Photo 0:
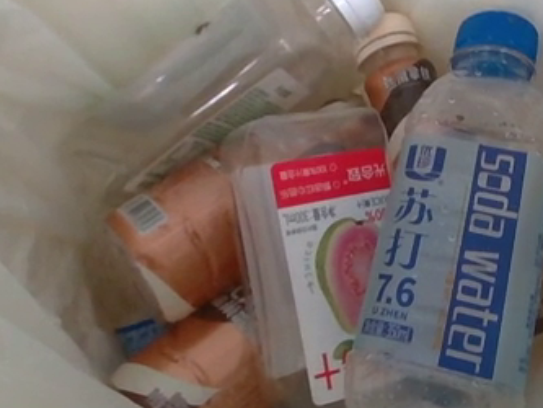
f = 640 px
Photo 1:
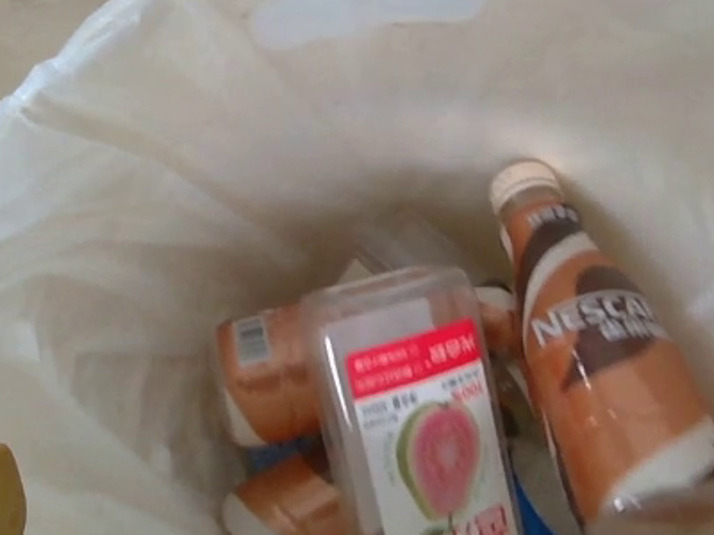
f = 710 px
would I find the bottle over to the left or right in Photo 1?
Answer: right
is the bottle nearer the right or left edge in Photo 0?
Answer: right
